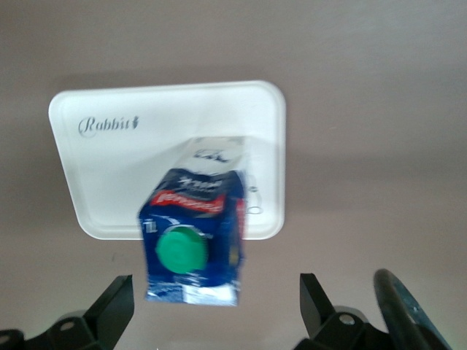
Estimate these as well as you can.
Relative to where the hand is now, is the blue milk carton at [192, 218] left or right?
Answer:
left
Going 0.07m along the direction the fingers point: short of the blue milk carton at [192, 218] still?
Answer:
No.
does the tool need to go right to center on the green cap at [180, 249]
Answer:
No.
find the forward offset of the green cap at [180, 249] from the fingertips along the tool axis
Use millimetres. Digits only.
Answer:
36
